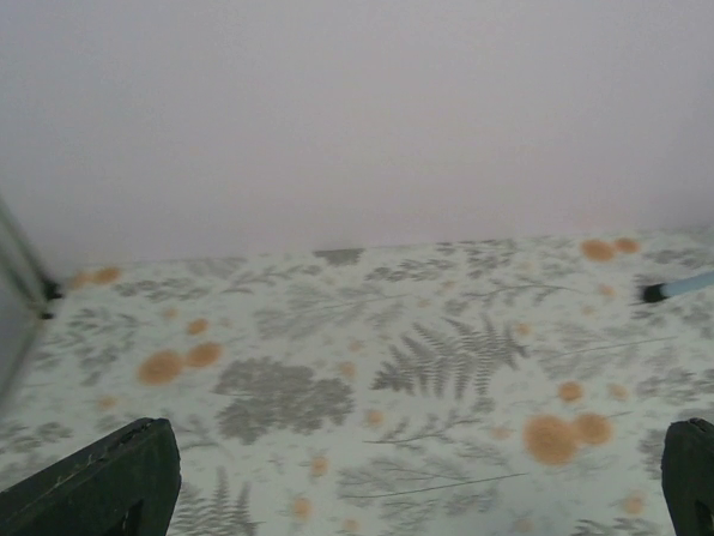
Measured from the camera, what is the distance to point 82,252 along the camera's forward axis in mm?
610

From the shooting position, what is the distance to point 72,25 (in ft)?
1.443

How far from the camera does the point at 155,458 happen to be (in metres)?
0.093

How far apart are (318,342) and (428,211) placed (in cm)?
19.4

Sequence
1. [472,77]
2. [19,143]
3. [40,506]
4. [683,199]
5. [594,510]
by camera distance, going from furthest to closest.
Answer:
[683,199], [19,143], [472,77], [594,510], [40,506]

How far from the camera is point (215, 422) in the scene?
469mm

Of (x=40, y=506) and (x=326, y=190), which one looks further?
(x=326, y=190)

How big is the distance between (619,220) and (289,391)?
441mm

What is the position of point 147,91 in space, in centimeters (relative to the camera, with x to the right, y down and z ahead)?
(-18.5, -15.8, 48.0)

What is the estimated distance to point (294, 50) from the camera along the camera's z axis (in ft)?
1.502

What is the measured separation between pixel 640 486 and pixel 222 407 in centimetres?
36.2

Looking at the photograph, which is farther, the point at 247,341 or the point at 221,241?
the point at 221,241

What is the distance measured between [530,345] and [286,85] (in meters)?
0.341

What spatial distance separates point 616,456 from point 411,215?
32.1 centimetres

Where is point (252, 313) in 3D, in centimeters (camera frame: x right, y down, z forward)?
(-10.8, 4.7, 55.7)

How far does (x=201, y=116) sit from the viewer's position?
499 mm

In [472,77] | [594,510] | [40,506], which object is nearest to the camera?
[40,506]

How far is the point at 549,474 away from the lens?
413mm

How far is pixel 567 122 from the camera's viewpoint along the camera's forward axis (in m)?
0.514

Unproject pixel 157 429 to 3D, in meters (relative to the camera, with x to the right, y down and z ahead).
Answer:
(-0.034, 0.028, 0.094)

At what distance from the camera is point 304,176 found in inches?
21.66

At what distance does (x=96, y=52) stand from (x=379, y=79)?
0.786ft

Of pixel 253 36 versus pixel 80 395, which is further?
pixel 80 395
